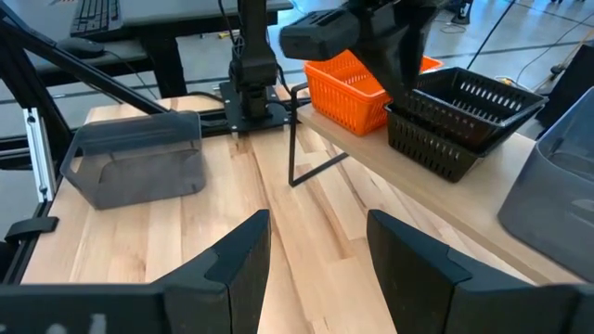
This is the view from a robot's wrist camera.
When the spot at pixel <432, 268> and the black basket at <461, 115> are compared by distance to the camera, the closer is the spot at pixel <432, 268>.
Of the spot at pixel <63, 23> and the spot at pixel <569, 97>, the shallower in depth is the spot at pixel <63, 23>.
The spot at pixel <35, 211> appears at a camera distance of 45.8 cm.
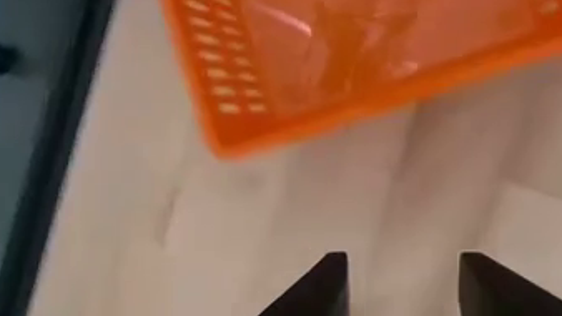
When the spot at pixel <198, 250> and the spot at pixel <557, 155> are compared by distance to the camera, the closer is the spot at pixel <557, 155>.
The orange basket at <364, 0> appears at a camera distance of 23.7 cm.
